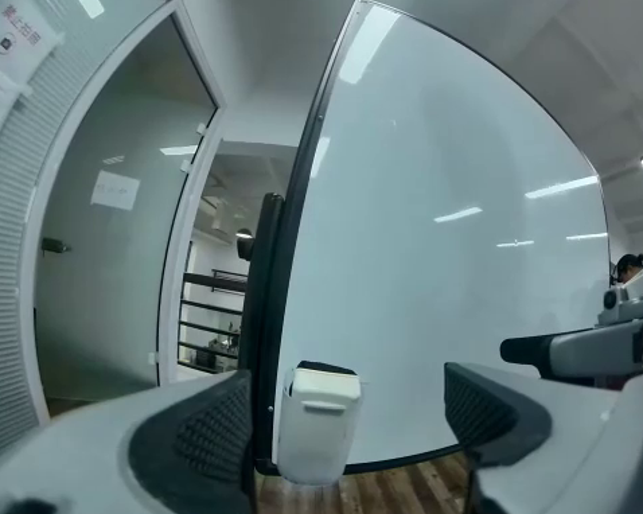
estimated depth of the eraser at (324, 386): 13.4 centimetres
closer to camera (the spot at (439, 228) vs the box at (311, 440)): The box at (311, 440)
the spot at (361, 353) z distance from camera: 20.3 centimetres
3D dist the box at (311, 440) to the eraser at (324, 386): 4.8 centimetres
